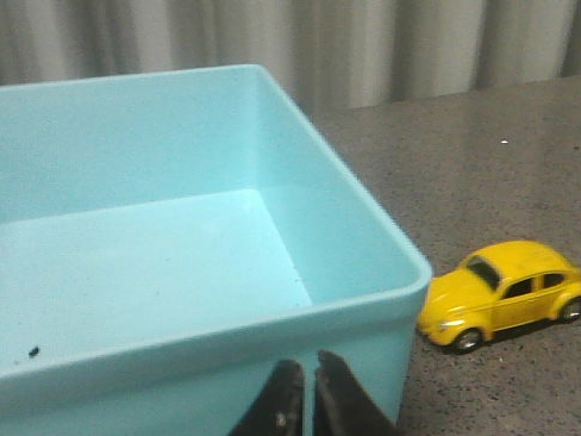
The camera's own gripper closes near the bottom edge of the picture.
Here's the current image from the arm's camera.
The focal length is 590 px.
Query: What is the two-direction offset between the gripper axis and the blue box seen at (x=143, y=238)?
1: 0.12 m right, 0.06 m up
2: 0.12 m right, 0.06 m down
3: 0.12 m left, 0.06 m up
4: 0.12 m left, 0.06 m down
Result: 4
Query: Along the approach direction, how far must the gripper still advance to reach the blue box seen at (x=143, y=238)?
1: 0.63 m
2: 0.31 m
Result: 2
